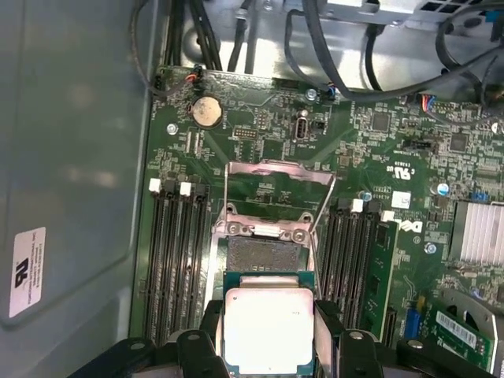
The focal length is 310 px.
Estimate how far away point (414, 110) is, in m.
0.222
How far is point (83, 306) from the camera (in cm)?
16.2
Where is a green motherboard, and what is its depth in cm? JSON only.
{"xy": [408, 165], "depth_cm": 22.4}
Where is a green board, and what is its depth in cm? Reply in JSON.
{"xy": [359, 142], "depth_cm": 22.3}
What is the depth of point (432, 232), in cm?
22.7
